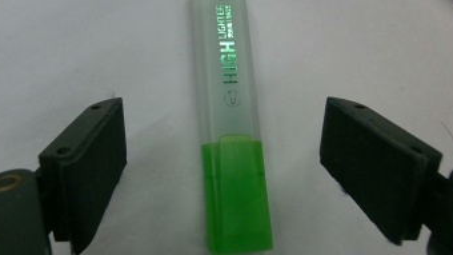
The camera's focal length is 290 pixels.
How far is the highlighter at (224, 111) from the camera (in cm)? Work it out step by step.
True span ≈ 2.4 cm
Edge pixels: (199, 114), (256, 108)
Apparent span = sqrt((256 - 199)^2 + (114 - 108)^2) = 57 px
Distance from the camera = focal length * true span / apparent span = 290 * 2.4 / 57 = 12.2 cm
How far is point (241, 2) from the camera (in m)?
0.13
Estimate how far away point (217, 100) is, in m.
0.12
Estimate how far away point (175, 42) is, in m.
0.14
